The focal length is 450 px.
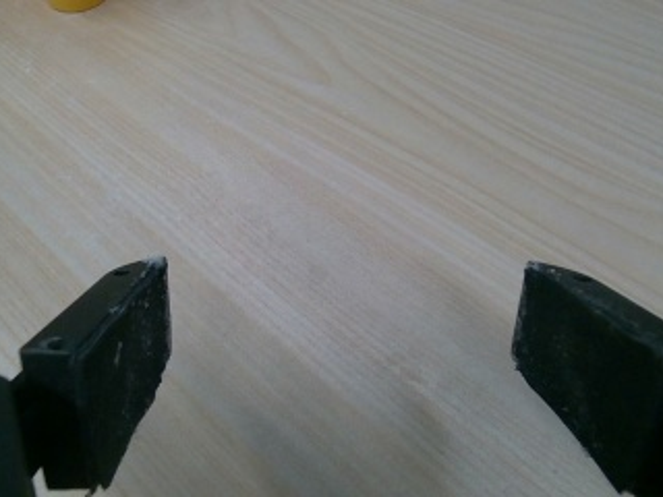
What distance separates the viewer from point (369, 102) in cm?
19.5

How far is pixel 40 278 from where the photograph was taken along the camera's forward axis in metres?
0.14

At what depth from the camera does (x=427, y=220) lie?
0.540 feet

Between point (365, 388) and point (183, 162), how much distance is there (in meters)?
0.10

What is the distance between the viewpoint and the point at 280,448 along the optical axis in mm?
118

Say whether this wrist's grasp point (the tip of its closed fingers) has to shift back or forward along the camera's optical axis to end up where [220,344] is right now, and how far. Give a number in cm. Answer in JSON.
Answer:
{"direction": "forward", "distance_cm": 1.8}

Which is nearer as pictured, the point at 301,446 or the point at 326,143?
the point at 301,446

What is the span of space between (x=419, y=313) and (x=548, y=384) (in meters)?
0.06

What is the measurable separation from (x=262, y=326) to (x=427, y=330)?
5.1cm

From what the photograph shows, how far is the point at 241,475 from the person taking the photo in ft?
0.37

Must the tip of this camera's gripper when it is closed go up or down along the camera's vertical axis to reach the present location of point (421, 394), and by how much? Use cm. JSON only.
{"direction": "down", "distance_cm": 3.5}

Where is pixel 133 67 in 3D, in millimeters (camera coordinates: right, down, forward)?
(-87, -80, 192)

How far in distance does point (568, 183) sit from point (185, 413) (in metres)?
0.16

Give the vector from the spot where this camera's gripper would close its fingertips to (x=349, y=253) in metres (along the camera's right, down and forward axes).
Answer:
(0.005, -0.005, 0.040)

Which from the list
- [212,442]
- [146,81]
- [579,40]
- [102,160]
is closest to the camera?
[212,442]

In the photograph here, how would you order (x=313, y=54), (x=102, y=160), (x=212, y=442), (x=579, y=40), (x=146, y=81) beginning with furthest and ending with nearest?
1. (x=579, y=40)
2. (x=313, y=54)
3. (x=146, y=81)
4. (x=102, y=160)
5. (x=212, y=442)

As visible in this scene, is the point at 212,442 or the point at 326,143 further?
the point at 326,143

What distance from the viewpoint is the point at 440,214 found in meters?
0.17

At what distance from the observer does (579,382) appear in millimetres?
82

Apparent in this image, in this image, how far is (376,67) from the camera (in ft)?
0.69

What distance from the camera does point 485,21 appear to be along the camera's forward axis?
238 mm

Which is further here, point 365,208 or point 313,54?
point 313,54

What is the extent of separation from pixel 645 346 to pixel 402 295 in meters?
0.08

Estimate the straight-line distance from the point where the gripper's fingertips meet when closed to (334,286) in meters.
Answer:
0.03

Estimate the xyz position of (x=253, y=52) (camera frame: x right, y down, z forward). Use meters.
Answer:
(-0.036, -0.091, 0.206)

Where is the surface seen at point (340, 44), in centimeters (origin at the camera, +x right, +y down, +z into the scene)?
(0.4, -9.8, 21.5)

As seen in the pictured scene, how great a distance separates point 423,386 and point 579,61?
0.19 meters
